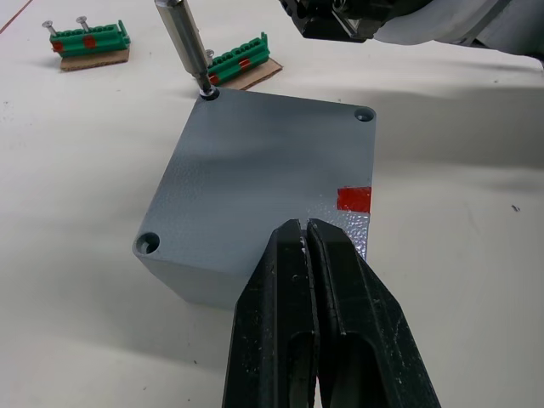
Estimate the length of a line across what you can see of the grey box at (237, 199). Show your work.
True span ≈ 6.9 cm
Opposite edges: (157, 189), (368, 216)
Apparent span = √((368 − 157)² + (216 − 189)²) = 213 px
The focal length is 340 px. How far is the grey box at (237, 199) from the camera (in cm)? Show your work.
Distance = focal length × true span / apparent span = 340 × 6.9 / 213 = 11.0 cm
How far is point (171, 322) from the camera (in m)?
0.141
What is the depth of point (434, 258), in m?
0.155
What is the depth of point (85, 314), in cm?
14.3
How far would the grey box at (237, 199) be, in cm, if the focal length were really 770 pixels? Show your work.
Distance = focal length × true span / apparent span = 770 × 6.9 / 213 = 24.9 cm
